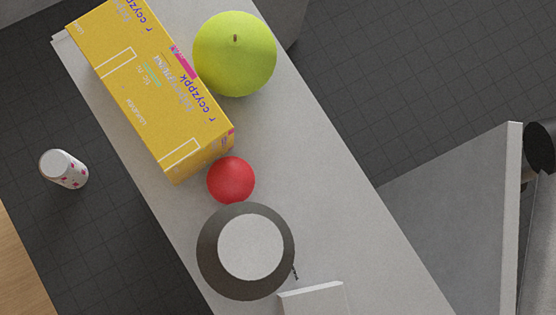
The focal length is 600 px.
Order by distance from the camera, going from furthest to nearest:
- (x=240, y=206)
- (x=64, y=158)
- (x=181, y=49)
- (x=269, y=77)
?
(x=64, y=158) → (x=181, y=49) → (x=269, y=77) → (x=240, y=206)

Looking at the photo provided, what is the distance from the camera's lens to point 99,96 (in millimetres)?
514

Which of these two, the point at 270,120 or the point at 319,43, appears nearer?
the point at 270,120

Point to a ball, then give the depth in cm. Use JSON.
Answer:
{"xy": [230, 180], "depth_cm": 47.0}

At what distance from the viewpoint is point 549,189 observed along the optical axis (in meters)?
0.76

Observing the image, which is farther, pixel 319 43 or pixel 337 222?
pixel 319 43

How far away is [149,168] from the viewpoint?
507 millimetres

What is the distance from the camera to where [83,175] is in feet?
3.60

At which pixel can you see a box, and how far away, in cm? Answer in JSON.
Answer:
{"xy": [153, 86], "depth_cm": 43.8}

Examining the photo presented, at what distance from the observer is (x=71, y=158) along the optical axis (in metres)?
1.03

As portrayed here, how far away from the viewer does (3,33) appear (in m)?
1.17

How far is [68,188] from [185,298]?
29.8 centimetres

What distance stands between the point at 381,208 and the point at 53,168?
2.203 feet

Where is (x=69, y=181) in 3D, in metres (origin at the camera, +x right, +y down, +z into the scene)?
(-0.363, 0.042, 1.050)

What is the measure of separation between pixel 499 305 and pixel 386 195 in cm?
44.7

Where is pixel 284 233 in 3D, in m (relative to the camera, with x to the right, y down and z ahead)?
(0.004, 0.044, 0.353)

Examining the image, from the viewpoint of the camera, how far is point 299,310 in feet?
1.51

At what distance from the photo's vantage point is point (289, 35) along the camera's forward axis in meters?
1.12

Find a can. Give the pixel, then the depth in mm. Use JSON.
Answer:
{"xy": [63, 168], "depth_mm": 1003}

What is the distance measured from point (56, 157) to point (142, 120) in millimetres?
635

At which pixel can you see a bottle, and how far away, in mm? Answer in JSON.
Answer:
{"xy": [245, 251], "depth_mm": 273}
